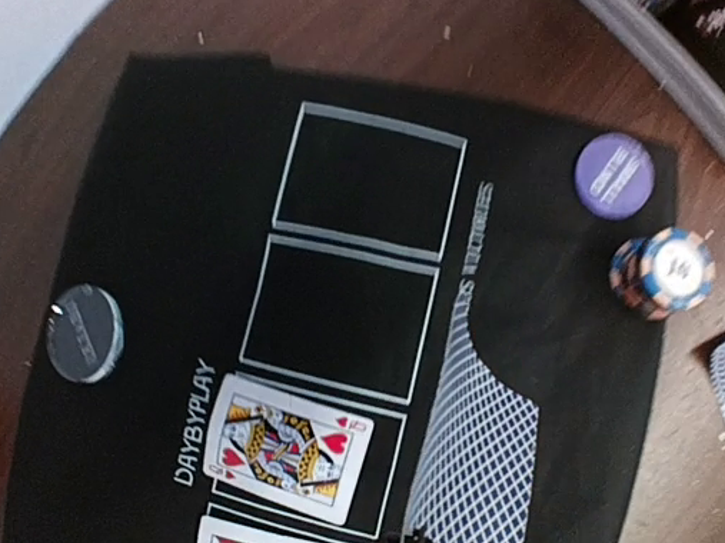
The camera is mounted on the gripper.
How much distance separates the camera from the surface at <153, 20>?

About 0.332 meters from the camera.

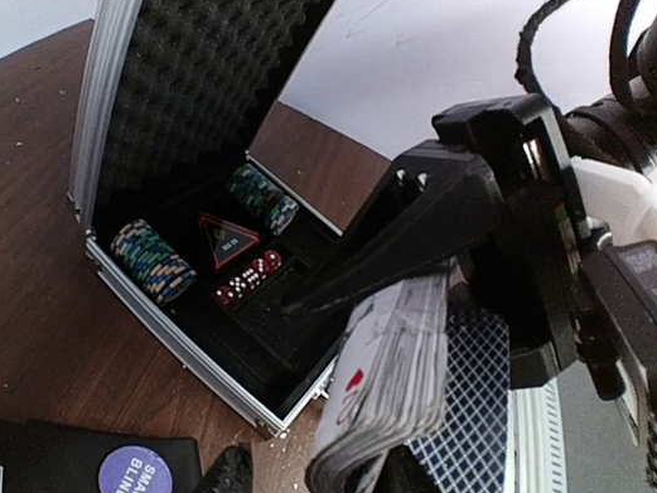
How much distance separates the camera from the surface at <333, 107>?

About 0.666 meters from the camera.

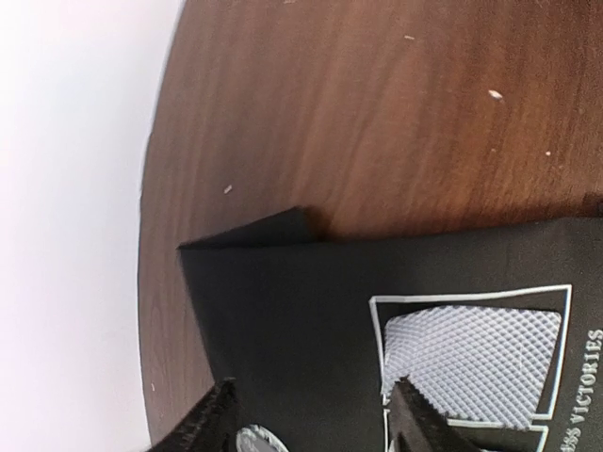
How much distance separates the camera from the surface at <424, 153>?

About 0.143 meters from the camera.

